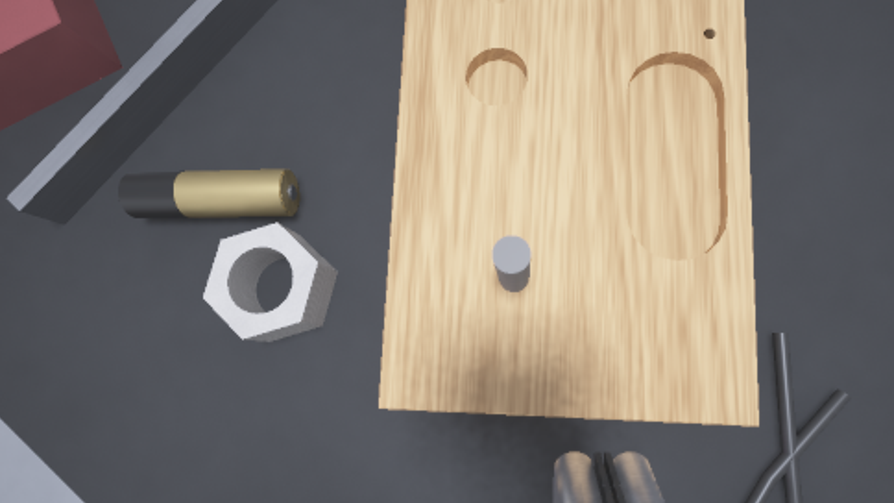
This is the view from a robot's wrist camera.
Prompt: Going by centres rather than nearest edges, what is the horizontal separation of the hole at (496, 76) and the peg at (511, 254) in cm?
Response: About 7.8 centimeters

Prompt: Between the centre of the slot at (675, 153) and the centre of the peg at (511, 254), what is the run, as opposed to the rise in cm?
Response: About 7.5 centimeters

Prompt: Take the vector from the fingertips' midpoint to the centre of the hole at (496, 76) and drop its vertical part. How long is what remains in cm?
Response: About 14.0 centimeters

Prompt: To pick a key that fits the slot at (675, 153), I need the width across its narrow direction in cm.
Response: About 3.6 centimeters

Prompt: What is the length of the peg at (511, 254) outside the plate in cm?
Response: About 3.9 centimeters

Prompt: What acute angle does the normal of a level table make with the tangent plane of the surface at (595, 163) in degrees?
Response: About 90°

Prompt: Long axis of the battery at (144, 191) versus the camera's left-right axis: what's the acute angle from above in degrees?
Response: About 1°

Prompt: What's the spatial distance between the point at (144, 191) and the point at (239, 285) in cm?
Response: About 5.2 centimeters

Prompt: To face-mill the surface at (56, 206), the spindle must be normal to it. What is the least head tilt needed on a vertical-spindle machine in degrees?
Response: About 90°

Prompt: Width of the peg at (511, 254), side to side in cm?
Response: About 1.1 centimeters

